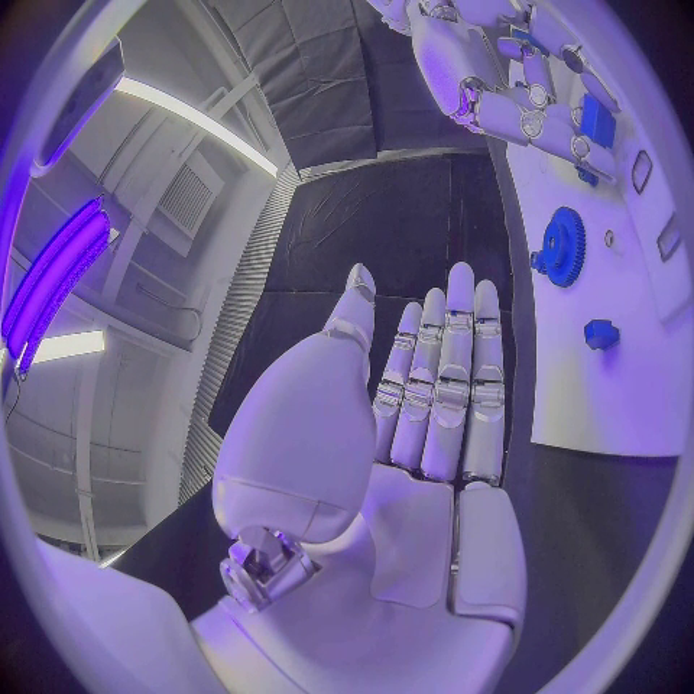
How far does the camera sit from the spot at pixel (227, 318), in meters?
I'd estimate 1.485 meters.

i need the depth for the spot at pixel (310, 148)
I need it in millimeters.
Depth: 994 millimeters.

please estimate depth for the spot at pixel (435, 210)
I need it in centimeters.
76.4 centimeters from the camera.

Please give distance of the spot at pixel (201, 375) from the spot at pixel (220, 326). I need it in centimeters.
Just about 39.9 centimeters.

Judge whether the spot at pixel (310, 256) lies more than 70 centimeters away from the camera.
yes

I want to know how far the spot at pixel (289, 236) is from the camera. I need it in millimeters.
1274 millimeters.

